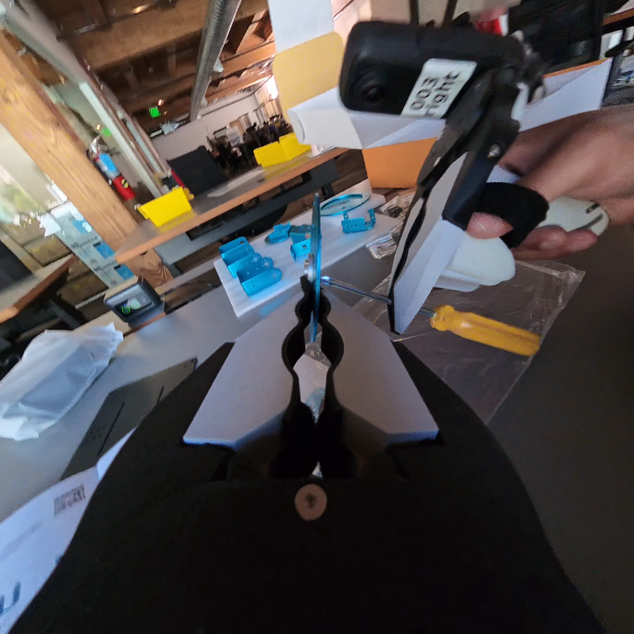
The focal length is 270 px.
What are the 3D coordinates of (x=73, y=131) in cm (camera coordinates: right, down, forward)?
(-174.8, -132.9, 190.7)

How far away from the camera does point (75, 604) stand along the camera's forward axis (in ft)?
0.129

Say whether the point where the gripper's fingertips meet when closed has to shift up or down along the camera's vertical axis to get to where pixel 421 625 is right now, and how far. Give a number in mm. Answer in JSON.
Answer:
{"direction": "down", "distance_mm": 58}

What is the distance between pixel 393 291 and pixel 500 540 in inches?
5.07

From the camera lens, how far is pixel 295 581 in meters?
0.041

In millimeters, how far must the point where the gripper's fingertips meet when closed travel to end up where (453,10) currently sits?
6921

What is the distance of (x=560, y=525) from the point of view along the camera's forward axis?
13.3 cm

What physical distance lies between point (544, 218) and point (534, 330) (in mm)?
117

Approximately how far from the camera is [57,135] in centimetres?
175.8

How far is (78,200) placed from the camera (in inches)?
76.74

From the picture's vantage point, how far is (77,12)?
14.591 feet

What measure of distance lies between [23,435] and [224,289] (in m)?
0.313

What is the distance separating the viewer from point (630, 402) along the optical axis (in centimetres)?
16.1

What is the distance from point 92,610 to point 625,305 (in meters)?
0.325

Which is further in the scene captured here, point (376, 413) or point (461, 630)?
point (376, 413)

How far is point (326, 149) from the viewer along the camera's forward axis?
1.255 metres

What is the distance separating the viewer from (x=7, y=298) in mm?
1200

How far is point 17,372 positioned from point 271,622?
504 millimetres

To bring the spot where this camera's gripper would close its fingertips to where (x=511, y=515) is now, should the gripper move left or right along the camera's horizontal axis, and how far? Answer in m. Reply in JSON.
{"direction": "right", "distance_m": 0.038}

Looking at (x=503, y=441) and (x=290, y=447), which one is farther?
(x=290, y=447)

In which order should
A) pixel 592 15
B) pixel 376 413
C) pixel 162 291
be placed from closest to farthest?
pixel 376 413, pixel 162 291, pixel 592 15

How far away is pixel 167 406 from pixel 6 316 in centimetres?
150.1

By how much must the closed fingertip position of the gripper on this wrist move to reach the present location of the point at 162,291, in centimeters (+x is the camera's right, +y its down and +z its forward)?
(-34.5, -4.3, 44.0)

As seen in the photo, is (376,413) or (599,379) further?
(599,379)

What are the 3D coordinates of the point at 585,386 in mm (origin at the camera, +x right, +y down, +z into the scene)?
(177, 46, 175)

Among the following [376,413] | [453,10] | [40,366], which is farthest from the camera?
[453,10]

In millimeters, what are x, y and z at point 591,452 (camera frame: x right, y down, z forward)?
(155, 76, 150)
